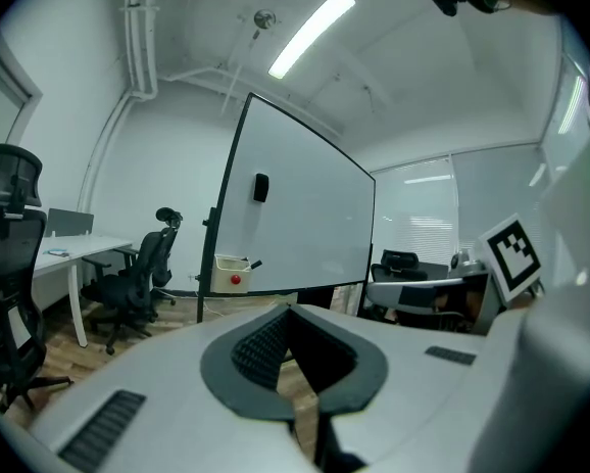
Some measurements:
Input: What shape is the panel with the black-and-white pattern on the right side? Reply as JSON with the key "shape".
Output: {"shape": "square"}
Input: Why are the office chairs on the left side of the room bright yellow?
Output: The office chairs on the left are black, not bright yellow.
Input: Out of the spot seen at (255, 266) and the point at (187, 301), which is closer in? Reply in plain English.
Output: Of the two, the spot seen at (255, 266) and the point at (187, 301), the one nearest the camera is the spot seen at (255, 266).
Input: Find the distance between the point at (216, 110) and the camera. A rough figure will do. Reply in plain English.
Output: The point at (216, 110) appears at a camera distance of 6 feet.
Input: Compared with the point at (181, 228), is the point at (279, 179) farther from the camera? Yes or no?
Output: No
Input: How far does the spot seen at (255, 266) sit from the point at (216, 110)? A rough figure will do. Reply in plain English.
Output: The point at (216, 110) and the spot seen at (255, 266) sit about 9 feet from each other.
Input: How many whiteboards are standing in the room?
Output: Just one
